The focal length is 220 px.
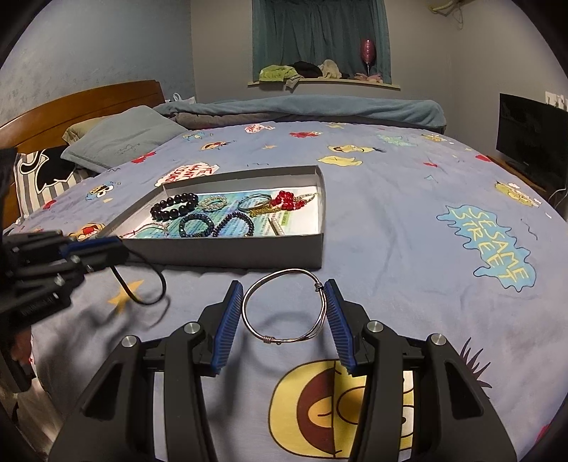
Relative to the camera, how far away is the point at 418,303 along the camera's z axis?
139 millimetres

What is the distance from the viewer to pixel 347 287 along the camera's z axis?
0.163m

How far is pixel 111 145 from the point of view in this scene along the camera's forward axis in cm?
69.8

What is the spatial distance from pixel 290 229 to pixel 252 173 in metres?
0.149

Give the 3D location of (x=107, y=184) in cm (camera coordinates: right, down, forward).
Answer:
(-55.0, -15.3, 51.9)

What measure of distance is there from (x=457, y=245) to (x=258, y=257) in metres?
0.218

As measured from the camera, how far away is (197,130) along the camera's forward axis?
114.1 cm

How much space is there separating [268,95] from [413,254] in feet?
7.844

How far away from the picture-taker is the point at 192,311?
164mm

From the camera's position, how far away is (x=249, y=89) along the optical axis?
200.5cm

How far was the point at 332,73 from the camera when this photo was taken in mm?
1871

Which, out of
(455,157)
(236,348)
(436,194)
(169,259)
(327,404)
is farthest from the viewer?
(455,157)

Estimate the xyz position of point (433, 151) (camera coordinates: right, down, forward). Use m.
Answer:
(0.472, -0.251, 0.523)

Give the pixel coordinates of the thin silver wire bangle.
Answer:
(284, 307)

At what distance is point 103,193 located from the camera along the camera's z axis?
46.7 cm

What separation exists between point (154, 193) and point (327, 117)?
101.7 cm

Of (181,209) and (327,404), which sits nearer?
(327,404)

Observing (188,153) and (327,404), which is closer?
(327,404)

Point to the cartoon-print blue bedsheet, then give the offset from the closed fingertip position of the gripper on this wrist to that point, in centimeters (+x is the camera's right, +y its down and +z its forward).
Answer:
(408,227), offset (14.6, -4.2, 9.3)
